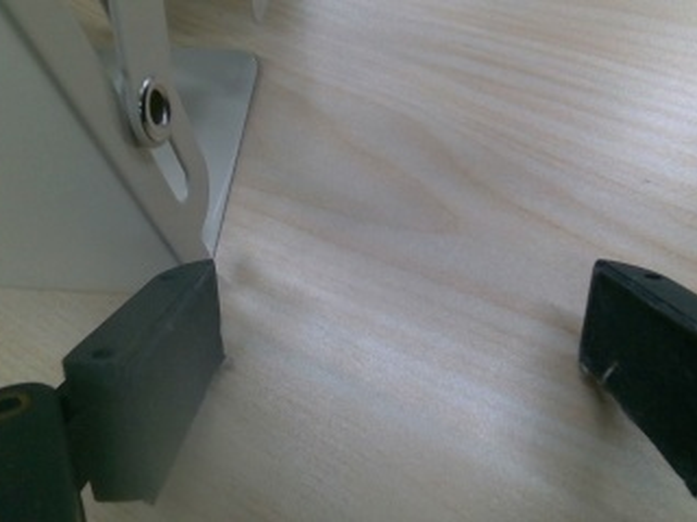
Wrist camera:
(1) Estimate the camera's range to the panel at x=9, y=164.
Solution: 7.1 cm
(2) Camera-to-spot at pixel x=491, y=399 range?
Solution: 9.8 cm
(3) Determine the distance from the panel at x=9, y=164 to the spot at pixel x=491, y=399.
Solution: 9.5 cm
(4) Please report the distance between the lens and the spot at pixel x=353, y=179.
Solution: 12.6 cm
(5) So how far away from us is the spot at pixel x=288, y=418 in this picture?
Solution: 9.7 cm
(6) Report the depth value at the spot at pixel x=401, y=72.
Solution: 14.5 cm
